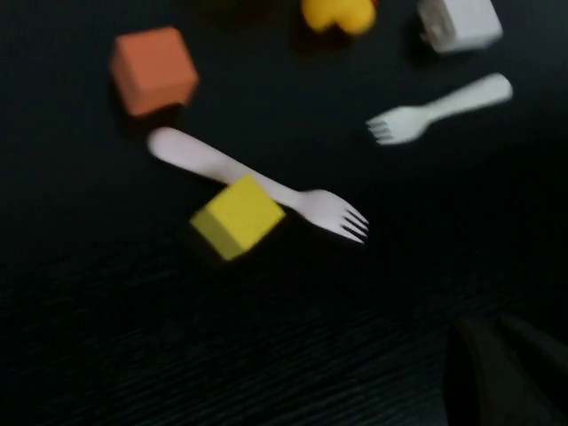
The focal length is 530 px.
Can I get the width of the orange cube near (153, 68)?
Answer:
Roughly 53 millimetres.
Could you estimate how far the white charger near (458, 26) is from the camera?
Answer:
Roughly 438 millimetres.
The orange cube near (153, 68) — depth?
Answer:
Roughly 319 millimetres.
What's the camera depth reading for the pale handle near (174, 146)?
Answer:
Roughly 344 millimetres.
